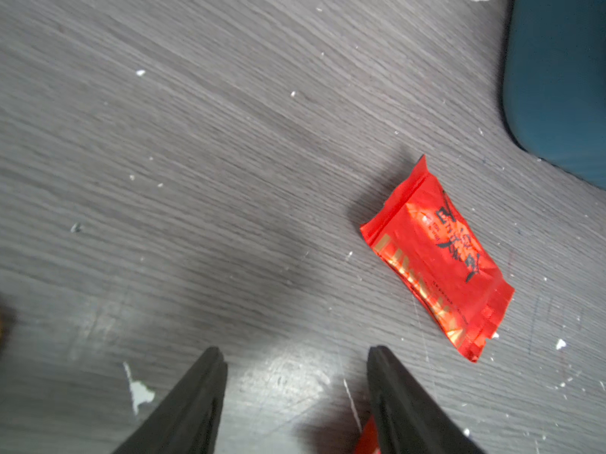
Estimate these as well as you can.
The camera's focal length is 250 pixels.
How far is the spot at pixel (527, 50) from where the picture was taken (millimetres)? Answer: 161 mm
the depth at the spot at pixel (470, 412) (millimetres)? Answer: 168 mm
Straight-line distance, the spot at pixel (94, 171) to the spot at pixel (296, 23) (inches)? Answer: 5 in
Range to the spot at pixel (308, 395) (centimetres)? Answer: 13 cm
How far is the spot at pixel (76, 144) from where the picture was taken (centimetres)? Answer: 9 cm
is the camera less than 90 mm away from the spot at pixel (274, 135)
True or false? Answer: false
